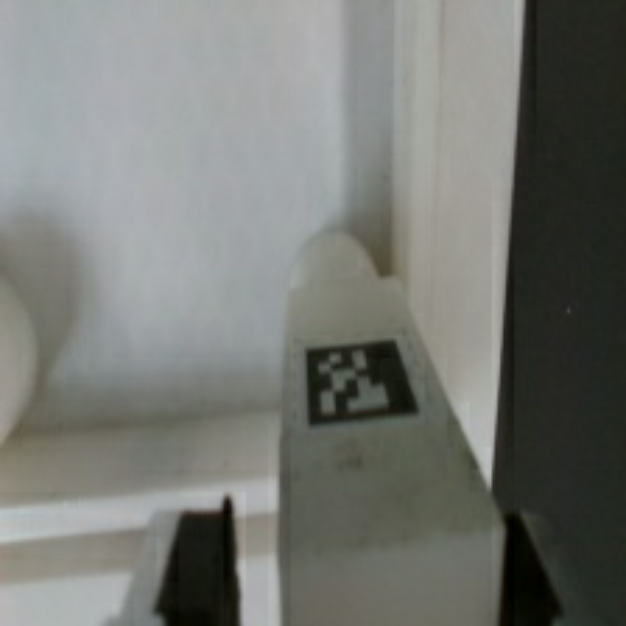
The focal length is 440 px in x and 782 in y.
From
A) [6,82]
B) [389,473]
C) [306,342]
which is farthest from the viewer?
[6,82]

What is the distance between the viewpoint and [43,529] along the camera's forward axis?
0.138m

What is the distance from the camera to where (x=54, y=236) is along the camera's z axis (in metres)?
0.141

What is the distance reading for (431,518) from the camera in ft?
0.213

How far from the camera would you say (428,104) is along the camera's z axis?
0.379 ft

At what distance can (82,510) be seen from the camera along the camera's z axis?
136 mm

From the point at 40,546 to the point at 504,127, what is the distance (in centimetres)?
15.6

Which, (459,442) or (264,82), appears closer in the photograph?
(459,442)

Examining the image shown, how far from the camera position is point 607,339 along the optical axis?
0.165 meters

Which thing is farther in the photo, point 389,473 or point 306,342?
point 306,342

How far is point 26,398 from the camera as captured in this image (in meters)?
0.146

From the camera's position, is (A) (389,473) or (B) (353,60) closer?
(A) (389,473)

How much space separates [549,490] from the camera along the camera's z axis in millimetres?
176

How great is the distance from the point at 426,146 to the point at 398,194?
0.065 ft

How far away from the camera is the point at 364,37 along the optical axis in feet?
0.446

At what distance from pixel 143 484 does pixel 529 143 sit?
14.0 cm

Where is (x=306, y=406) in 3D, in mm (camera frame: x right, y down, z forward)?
(-2, 11, 86)

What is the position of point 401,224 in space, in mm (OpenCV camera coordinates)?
(25, -14, 134)

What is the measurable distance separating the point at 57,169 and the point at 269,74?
68 mm

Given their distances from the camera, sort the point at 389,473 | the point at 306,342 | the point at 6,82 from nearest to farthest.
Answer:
the point at 389,473 < the point at 306,342 < the point at 6,82

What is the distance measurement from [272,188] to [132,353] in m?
0.057

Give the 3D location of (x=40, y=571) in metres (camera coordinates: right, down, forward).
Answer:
(-0.085, 0.046, 0.136)
